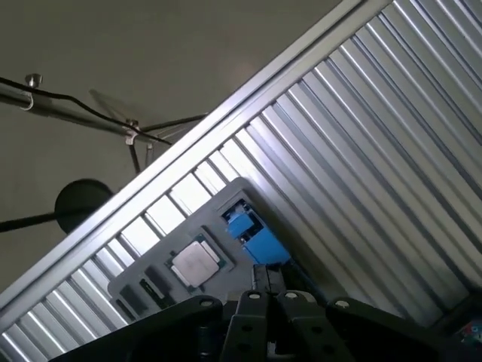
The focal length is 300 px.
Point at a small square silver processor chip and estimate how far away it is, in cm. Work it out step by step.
Position in the image: (197, 263)
Endpoints: (180, 278), (212, 249)
Apparent size = √((212 - 180)² + (278 - 249)²) = 43 px
Physical size ≈ 4.9 cm
Depth = focal length · physical size / apparent size = 300 · 4.9 / 43 = 34.2 cm
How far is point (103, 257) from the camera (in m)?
0.346
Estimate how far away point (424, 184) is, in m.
0.350
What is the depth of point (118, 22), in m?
1.135
